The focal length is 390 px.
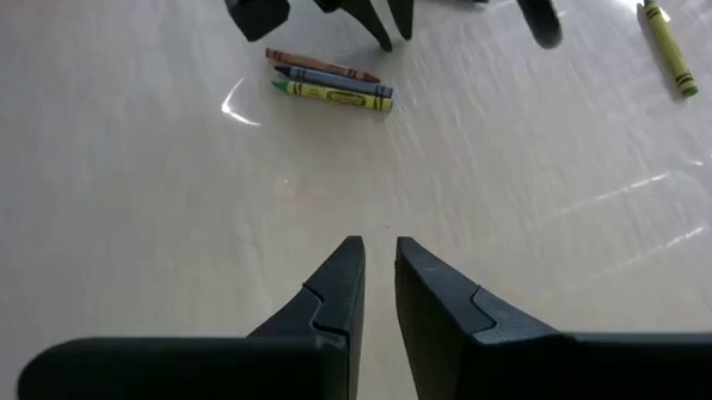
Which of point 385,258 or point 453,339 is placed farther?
point 385,258

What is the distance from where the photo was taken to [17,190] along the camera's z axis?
0.888 feet

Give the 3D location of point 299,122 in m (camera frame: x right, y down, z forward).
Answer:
(-0.041, -0.056, 0.278)

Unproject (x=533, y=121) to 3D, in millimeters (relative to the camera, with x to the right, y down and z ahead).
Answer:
(124, -55, 270)

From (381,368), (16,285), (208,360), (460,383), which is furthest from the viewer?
(16,285)

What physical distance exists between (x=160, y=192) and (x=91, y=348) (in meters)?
0.256

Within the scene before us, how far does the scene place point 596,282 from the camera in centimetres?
23.1

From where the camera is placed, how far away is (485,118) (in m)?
0.273

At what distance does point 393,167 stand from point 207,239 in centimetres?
13.2

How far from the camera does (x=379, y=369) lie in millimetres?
220

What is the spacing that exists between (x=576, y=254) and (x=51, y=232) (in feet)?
1.127

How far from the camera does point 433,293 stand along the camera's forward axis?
74 millimetres

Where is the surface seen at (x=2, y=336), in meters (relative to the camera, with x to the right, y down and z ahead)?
(-0.220, 0.085, 0.236)

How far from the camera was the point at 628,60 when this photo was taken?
0.933 ft

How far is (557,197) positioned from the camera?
0.250m

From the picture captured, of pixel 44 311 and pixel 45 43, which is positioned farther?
pixel 45 43

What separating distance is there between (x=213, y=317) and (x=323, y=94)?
0.546ft

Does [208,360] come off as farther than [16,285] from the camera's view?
No

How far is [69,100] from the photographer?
0.971 ft

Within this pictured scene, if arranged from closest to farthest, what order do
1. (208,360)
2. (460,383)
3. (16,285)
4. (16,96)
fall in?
(208,360), (460,383), (16,285), (16,96)

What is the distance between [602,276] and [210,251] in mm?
242

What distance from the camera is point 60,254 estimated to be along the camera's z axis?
252mm

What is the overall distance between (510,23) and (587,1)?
66 mm
